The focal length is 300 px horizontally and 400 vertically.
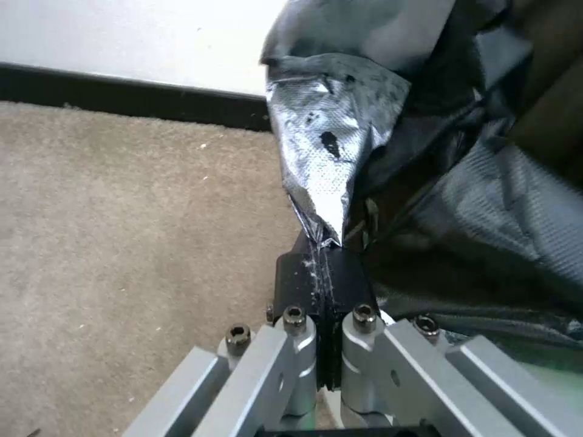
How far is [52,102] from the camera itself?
0.502 metres

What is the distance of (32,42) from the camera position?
45.1 centimetres

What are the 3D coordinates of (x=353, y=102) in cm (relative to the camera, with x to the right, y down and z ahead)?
(3.4, -4.9, 16.1)

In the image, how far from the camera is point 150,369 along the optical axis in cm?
32.1

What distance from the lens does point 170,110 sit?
1.744ft

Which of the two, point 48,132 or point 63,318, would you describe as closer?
point 63,318

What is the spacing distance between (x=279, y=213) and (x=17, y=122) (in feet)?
1.458

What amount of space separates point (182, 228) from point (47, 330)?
17.3cm

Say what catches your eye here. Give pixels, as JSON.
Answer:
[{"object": "trash bag", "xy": [330, 151]}]

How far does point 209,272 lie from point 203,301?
0.108 ft

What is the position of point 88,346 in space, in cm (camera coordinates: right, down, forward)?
(-22.3, 10.3, 32.3)

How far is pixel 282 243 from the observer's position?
0.441m

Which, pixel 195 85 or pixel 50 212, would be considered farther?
pixel 195 85

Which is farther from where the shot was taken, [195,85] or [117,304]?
[195,85]

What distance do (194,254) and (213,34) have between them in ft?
0.878

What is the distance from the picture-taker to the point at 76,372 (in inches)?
12.12

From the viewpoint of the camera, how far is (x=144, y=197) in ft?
1.452

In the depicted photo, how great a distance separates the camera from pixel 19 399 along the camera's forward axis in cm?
28.8
